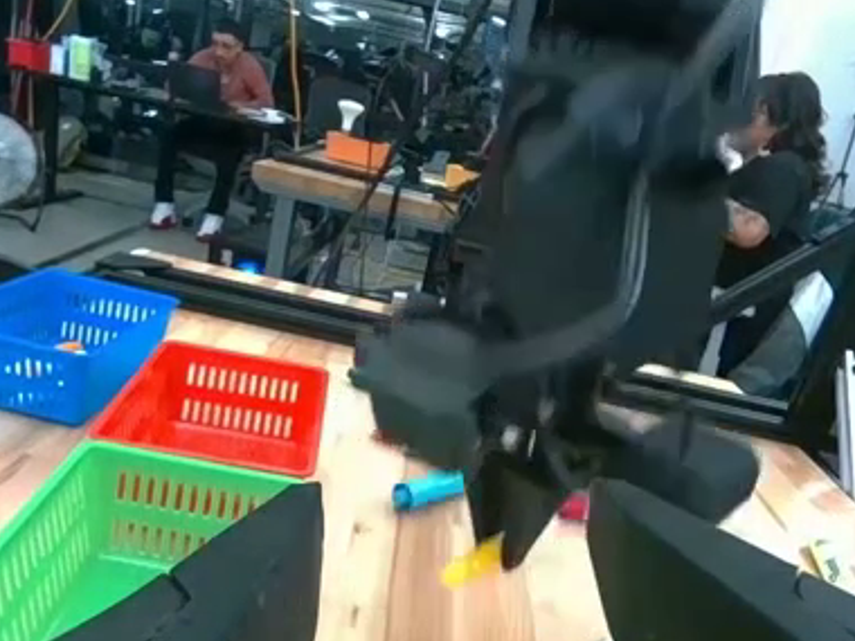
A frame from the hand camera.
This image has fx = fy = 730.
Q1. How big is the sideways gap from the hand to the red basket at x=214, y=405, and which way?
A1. Estimate: 137mm to the left.

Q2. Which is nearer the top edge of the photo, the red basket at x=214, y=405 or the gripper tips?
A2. The red basket at x=214, y=405 is closer to the top edge than the gripper tips.

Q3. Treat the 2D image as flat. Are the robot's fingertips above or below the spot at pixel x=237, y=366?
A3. In the 2D image, the robot's fingertips are below the spot at pixel x=237, y=366.

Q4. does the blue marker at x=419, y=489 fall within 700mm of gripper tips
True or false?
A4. true

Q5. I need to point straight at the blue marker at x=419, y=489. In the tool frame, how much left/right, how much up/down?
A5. Go 3mm to the right and 162mm down.

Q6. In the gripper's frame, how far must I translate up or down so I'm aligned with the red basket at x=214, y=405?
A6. The gripper should go 127mm down.

